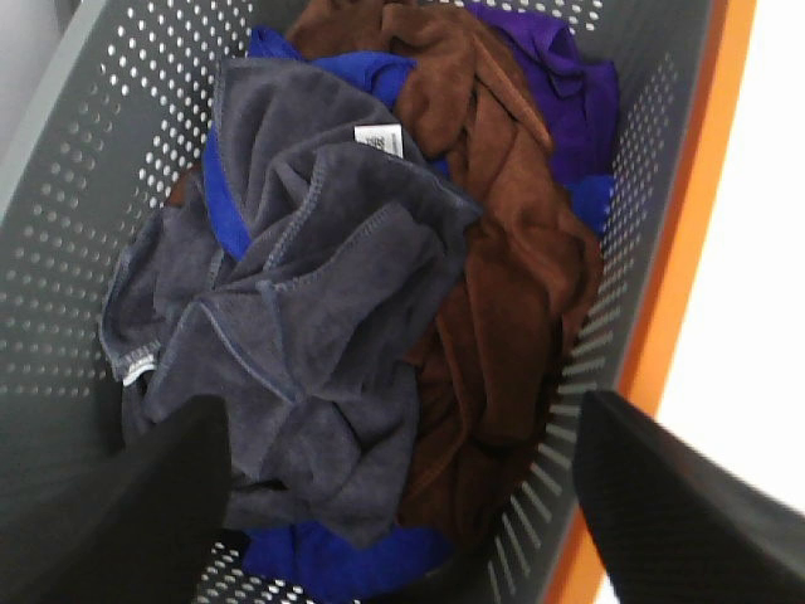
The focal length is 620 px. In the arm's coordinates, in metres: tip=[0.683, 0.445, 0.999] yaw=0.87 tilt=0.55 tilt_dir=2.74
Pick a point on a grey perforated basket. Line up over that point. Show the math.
Grey perforated basket: pixel (116, 122)
Going straight down, the gripper lands at: (459, 402)
Error right in the picture ≈ -0.172 m
Error up in the picture ≈ 0.137 m
Picture right, in the arm's axes = (cos(yaw), sin(yaw)) = (cos(0.87), sin(0.87)) = (0.645, 0.764)
Picture up, in the arm's axes = (-sin(yaw), cos(yaw)) = (-0.764, 0.645)
Move = error right × picture right + error up × picture up = -0.172 × (0.645, 0.764) + 0.137 × (-0.764, 0.645) = (-0.216, -0.043) m
Target = tip + move = (0.683, 0.445) + (-0.216, -0.043) = (0.467, 0.402) m
Distance to move = √((-0.216)² + (-0.043)²) = 0.220 m
Already lined up (within 0.02 m)? 0.220 ≥ 0.02, so no
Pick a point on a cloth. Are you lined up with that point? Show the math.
Cloth: pixel (306, 326)
Going straight down, the gripper lands at: (459, 402)
Error right in the picture ≈ -0.065 m
Error up in the picture ≈ 0.033 m
Picture right, in the arm's axes = (cos(yaw), sin(yaw)) = (cos(0.87), sin(0.87)) = (0.645, 0.764)
Picture up, in the arm's axes = (-sin(yaw), cos(yaw)) = (-0.764, 0.645)
Move = error right × picture right + error up × picture up = -0.065 × (0.645, 0.764) + 0.033 × (-0.764, 0.645) = (-0.067, -0.028) m
Target = tip + move = (0.683, 0.445) + (-0.067, -0.028) = (0.616, 0.417) m
Distance to move = √((-0.067)² + (-0.028)²) = 0.073 m
Lined up (within 0.02 m)? 0.073 ≥ 0.02, so no
